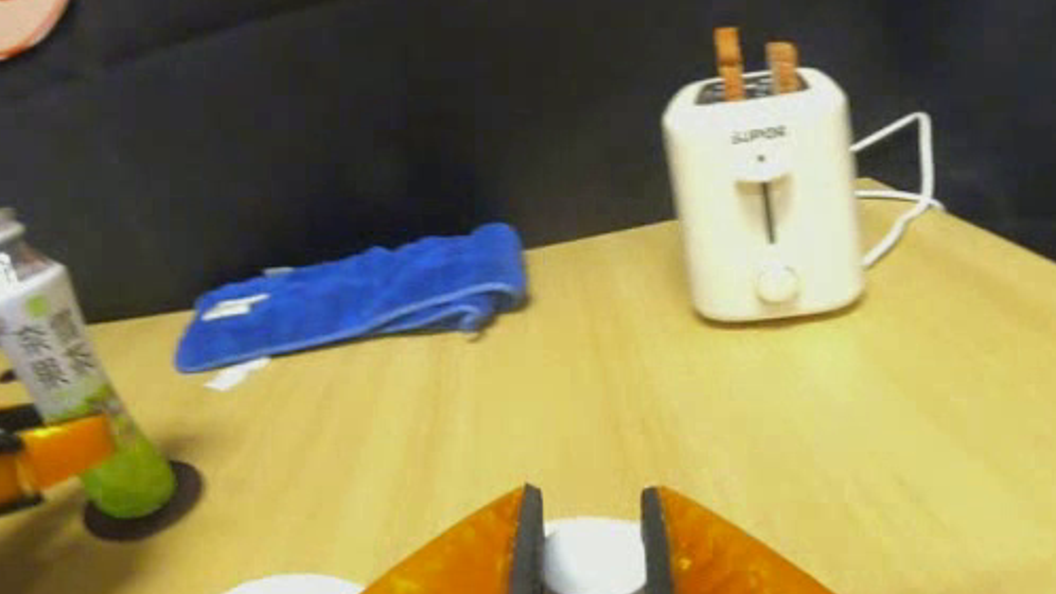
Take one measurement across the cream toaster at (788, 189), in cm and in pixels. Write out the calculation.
Actual size ≈ 12.1 cm
Endpoints: (674, 202), (853, 183)
Size in pixels = sqrt((853 - 674)^2 + (202 - 183)^2) = 180 px
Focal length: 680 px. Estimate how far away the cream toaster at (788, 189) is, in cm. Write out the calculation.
Depth = focal length * actual size / size in pixels = 680 * 12.1 / 180 = 45.7 cm
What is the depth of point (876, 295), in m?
0.449
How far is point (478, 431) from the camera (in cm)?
38.2
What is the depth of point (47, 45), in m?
0.582
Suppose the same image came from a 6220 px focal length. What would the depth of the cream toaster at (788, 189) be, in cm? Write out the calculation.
Depth = focal length * actual size / size in pixels = 6220 * 12.1 / 180 = 418.1 cm
